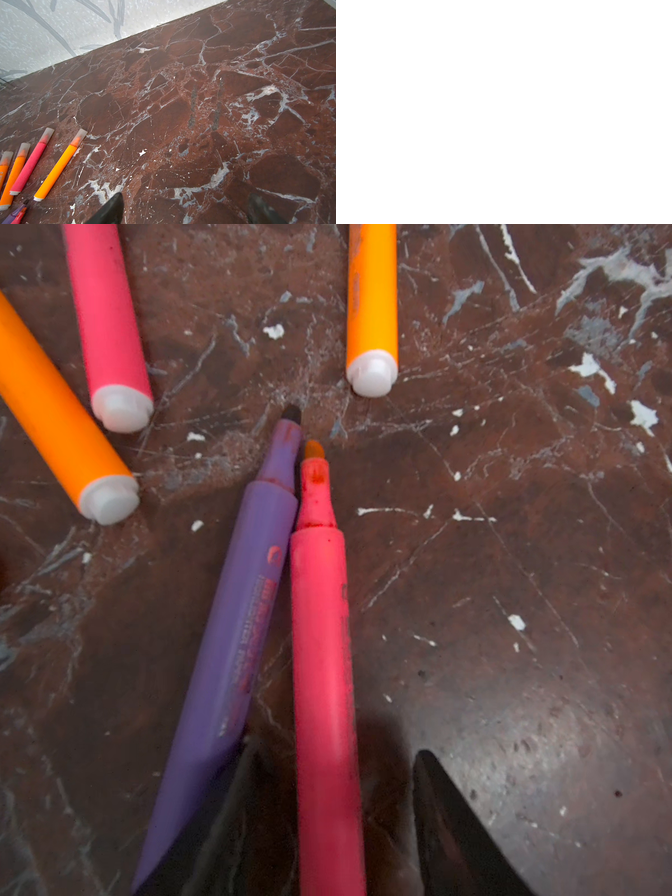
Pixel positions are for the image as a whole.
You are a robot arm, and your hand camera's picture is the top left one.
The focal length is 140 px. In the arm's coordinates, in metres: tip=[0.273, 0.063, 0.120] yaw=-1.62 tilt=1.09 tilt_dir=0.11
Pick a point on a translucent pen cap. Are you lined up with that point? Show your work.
Translucent pen cap: pixel (80, 136)
Where the gripper would land if it went straight down: (208, 209)
Gap right in the picture ≈ -0.253 m
Gap up in the picture ≈ 0.130 m
Picture right, in the arm's axes = (cos(yaw), sin(yaw)) = (cos(-1.62), sin(-1.62)) = (-0.049, -0.999)
Picture up, in the arm's axes = (-sin(yaw), cos(yaw)) = (0.999, -0.049)
Move = gap right × picture right + gap up × picture up = -0.253 × (-0.049, -0.999) + 0.130 × (0.999, -0.049) = (0.142, 0.246) m
Target = tip + move = (0.273, 0.063) + (0.142, 0.246) = (0.415, 0.309) m
Length of the move = √(0.142² + 0.246²) = 0.284 m
Lined up (within 0.02 m)? 0.284 ≥ 0.02, so no
